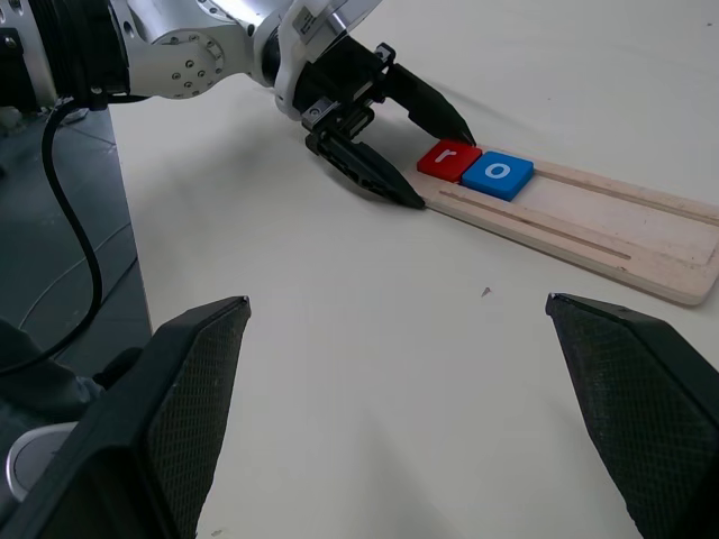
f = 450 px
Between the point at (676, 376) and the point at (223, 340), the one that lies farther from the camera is the point at (223, 340).
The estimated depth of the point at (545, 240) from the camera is nine inches.
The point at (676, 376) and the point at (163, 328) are three inches apart.
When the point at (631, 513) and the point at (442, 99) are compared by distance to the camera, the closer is the point at (631, 513).
